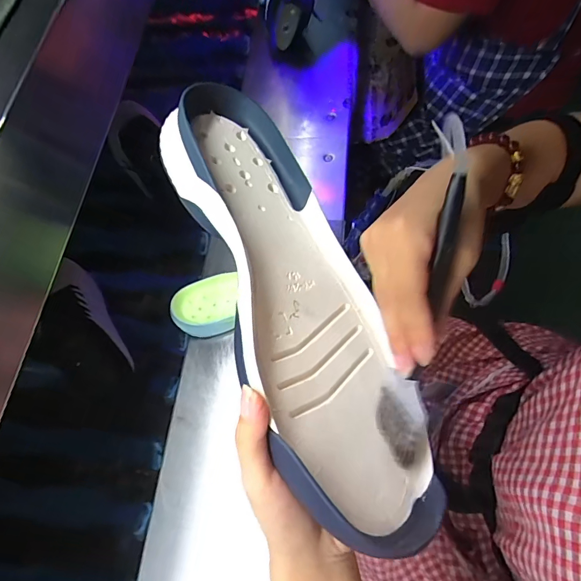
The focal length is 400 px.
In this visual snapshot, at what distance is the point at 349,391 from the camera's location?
0.267 meters

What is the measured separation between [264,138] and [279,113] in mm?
542

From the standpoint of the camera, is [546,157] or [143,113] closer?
[546,157]

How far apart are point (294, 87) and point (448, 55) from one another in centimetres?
31.8

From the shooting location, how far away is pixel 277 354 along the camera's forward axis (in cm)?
25.6

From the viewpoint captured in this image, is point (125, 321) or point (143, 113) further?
point (143, 113)

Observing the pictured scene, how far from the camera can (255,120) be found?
338mm

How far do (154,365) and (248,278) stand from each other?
547 mm

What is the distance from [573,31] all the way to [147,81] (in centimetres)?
94.7

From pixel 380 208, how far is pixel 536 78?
452mm

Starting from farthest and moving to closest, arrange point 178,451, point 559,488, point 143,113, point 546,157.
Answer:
point 143,113, point 178,451, point 546,157, point 559,488

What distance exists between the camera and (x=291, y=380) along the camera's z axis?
25.0cm

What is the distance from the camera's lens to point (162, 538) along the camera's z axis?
0.537 metres

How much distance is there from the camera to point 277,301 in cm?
27.4

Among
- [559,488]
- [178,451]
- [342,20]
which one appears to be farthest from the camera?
[342,20]

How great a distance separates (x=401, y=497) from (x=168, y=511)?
43.1 centimetres

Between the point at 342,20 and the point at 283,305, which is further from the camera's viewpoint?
the point at 342,20

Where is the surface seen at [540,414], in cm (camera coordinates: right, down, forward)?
(20.2, 10.0, 32.3)

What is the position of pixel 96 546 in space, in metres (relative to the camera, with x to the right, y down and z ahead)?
(-0.291, 0.385, 0.601)

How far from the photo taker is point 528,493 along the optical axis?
0.285 metres

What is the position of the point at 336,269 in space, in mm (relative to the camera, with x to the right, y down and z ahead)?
(36, -17, 313)

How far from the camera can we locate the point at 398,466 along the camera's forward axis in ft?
0.810

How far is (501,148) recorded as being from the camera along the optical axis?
0.271 m
